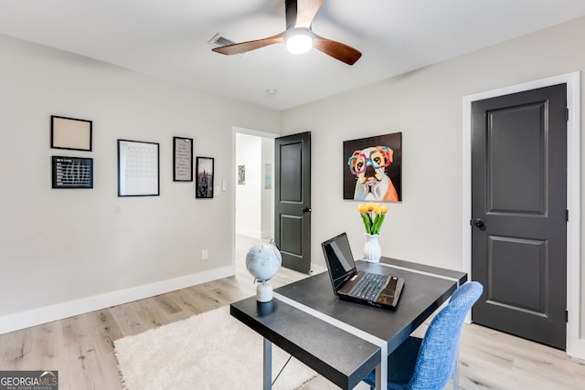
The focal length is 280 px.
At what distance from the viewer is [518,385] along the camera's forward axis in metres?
1.78

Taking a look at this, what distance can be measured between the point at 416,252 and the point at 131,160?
10.6ft

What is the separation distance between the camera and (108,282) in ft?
9.62

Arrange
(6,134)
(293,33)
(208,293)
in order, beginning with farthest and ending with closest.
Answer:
(208,293), (6,134), (293,33)

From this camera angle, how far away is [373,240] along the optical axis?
74.6 inches

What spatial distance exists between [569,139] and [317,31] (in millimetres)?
2070

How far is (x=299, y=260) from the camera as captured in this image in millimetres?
4184

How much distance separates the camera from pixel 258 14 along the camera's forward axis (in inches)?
80.6

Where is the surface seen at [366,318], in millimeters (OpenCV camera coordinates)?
(285, 479, 1091)

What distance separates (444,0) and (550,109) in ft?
3.92

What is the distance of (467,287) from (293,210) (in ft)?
10.7

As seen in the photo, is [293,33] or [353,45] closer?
[293,33]

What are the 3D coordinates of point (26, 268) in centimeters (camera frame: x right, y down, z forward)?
(-234, 64, 247)

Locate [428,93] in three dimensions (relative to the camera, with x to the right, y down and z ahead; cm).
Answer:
(139, -104, 289)

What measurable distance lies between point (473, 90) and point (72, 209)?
3.92 meters

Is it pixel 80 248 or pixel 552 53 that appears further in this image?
pixel 80 248

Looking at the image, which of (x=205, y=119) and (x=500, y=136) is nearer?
(x=500, y=136)

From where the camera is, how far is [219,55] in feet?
8.80

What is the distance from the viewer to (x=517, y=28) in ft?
7.26

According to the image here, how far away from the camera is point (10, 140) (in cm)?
238

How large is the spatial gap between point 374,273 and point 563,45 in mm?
2317

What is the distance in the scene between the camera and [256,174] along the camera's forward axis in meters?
6.83

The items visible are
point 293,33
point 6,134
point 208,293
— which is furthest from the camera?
point 208,293
